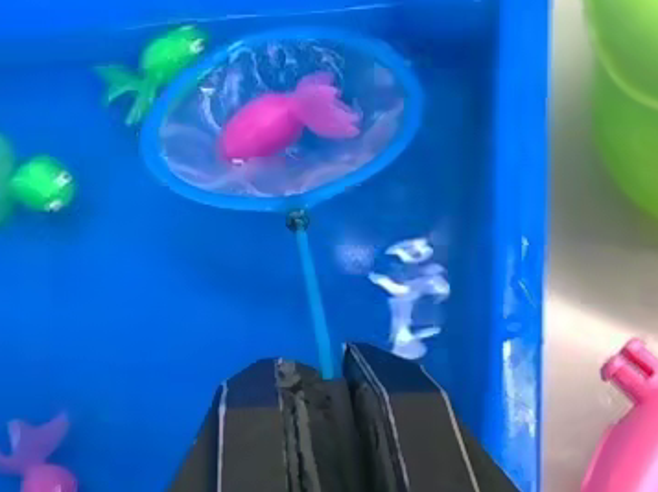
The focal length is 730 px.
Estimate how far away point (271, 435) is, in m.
0.069
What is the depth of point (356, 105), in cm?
19.0
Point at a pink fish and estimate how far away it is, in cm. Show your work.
Position in the image: (268, 126)
Edge pixels: (222, 131), (341, 103)
Apparent span = sqrt((341 - 222)**2 + (131 - 103)**2) = 122 px
True span ~ 3.3 cm
Distance = focal length * true span / apparent span = 730 * 3.3 / 122 = 19.7 cm
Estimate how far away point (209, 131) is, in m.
0.198
